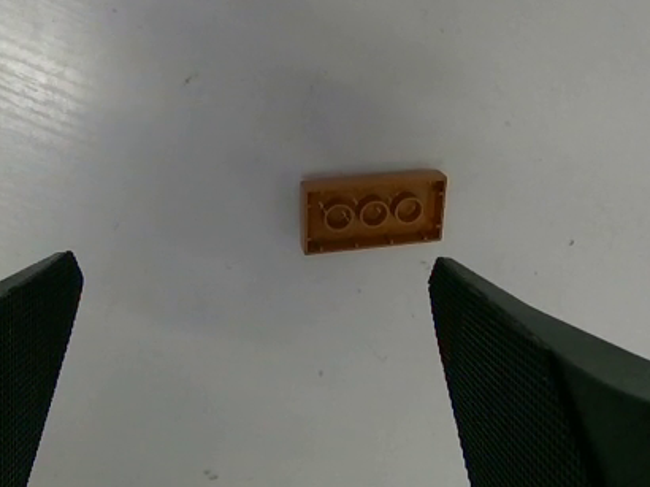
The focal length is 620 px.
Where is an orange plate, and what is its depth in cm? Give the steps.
Position in the image: (368, 210)
Opposite edges: (301, 217), (442, 205)
Size in pixels = √((442 − 301)² + (217 − 205)²) = 142 px
True size ≈ 6.6 cm
Distance = focal length × true size / size in pixels = 620 × 6.6 / 142 = 28.8 cm
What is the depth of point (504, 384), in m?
0.100
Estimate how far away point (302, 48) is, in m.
0.248
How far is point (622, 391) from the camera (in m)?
0.072
